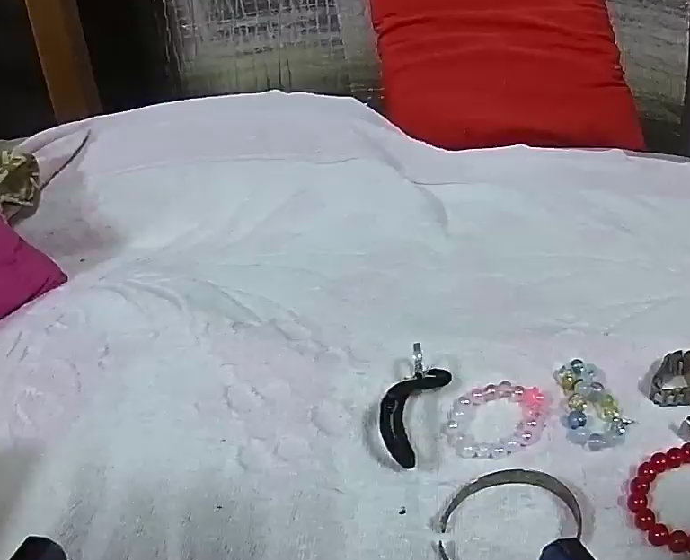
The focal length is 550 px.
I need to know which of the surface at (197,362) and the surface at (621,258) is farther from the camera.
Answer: The surface at (621,258)
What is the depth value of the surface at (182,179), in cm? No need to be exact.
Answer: Approx. 55 cm
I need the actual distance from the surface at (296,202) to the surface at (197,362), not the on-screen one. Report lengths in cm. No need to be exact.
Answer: Approx. 24 cm
